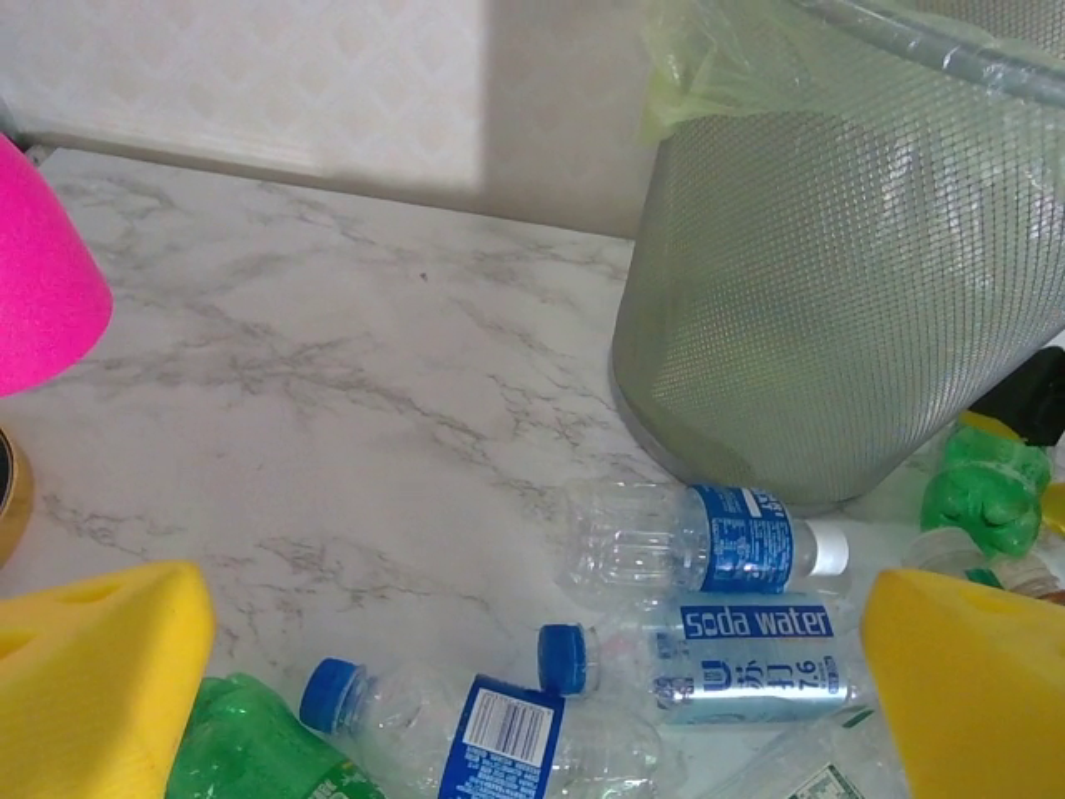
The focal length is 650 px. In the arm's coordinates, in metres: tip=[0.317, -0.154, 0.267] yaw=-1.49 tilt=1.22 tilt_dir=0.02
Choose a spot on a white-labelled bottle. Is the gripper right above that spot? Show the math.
White-labelled bottle: at (416, 723)
Spot straight below the gripper: below the picture
Offset right in the picture ≈ -0.015 m
Offset up in the picture ≈ 0.041 m
Picture right, in the arm's axes = (cos(yaw), sin(yaw)) = (cos(-1.49), sin(-1.49)) = (0.081, -0.997)
Picture up, in the arm's axes = (-sin(yaw), cos(yaw)) = (0.997, 0.081)
Move = offset right · picture right + offset up · picture up = -0.015 · (0.081, -0.997) + 0.041 · (0.997, 0.081) = (0.040, 0.018) m
New position = tip + move = (0.317, -0.154) + (0.040, 0.018) = (0.357, -0.136) m
Distance to move = √(0.040² + 0.018²) = 0.044 m
Lined up (within 0.02 m)? 0.044 ≥ 0.02, so no
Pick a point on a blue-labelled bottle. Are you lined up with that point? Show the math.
Blue-labelled bottle: at (689, 658)
Spot straight below the gripper: below the picture
Offset right in the picture ≈ 0.105 m
Offset up in the picture ≈ 0.063 m
Picture right, in the arm's axes = (cos(yaw), sin(yaw)) = (cos(-1.49), sin(-1.49)) = (0.081, -0.997)
Picture up, in the arm's axes = (-sin(yaw), cos(yaw)) = (0.997, 0.081)
Move = offset right · picture right + offset up · picture up = 0.105 · (0.081, -0.997) + 0.063 · (0.997, 0.081) = (0.071, -0.100) m
New position = tip + move = (0.317, -0.154) + (0.071, -0.100) = (0.388, -0.254) m
Distance to move = √(0.071² + (-0.100)²) = 0.123 m
Lined up (within 0.02 m)? 0.123 ≥ 0.02, so no
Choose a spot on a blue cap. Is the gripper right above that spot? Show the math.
Blue cap: at (563, 656)
Spot straight below the gripper: below the picture
Offset right in the picture ≈ 0.049 m
Offset up in the picture ≈ 0.064 m
Picture right, in the arm's axes = (cos(yaw), sin(yaw)) = (cos(-1.49), sin(-1.49)) = (0.081, -0.997)
Picture up, in the arm's axes = (-sin(yaw), cos(yaw)) = (0.997, 0.081)
Move = offset right · picture right + offset up · picture up = 0.049 · (0.081, -0.997) + 0.064 · (0.997, 0.081) = (0.068, -0.044) m
New position = tip + move = (0.317, -0.154) + (0.068, -0.044) = (0.385, -0.198) m
Distance to move = √(0.068² + (-0.044)²) = 0.081 m
Lined up (within 0.02 m)? 0.081 ≥ 0.02, so no
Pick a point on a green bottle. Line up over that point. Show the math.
Green bottle: at (245, 749)
Spot straight below the gripper: below the picture
Offset right in the picture ≈ -0.082 m
Offset up in the picture ≈ 0.017 m
Picture right, in the arm's axes = (cos(yaw), sin(yaw)) = (cos(-1.49), sin(-1.49)) = (0.081, -0.997)
Picture up, in the arm's axes = (-sin(yaw), cos(yaw)) = (0.997, 0.081)
Move = offset right · picture right + offset up · picture up = -0.082 · (0.081, -0.997) + 0.017 · (0.997, 0.081) = (0.010, 0.083) m
New position = tip + move = (0.317, -0.154) + (0.010, 0.083) = (0.327, -0.071) m
Distance to move = √(0.010² + 0.083²) = 0.084 m
Lined up before moving (within 0.02 m)? 0.084 ≥ 0.02, so no
